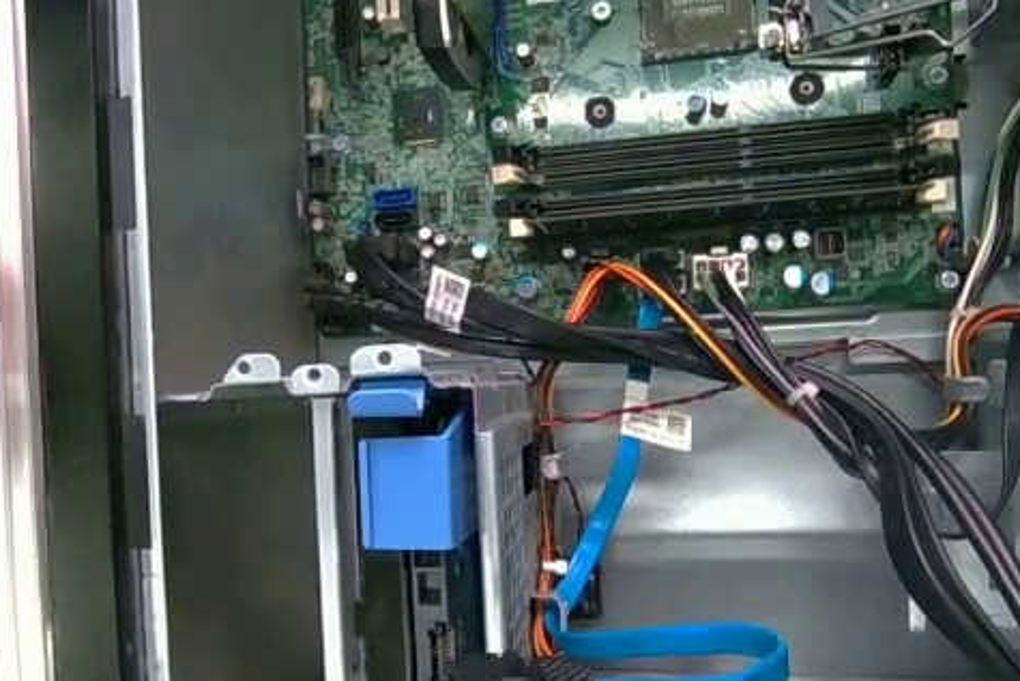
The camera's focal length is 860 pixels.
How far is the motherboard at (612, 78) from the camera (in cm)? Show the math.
Actual span ≈ 24.6 cm
Endpoints: (308, 78), (960, 78)
Span in pixels = 960 − 308 = 652 px
Distance from the camera = focal length × actual span / span in pixels = 860 × 24.6 / 652 = 32.4 cm
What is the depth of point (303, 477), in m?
0.34
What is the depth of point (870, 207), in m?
0.30
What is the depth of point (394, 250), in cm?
31.7
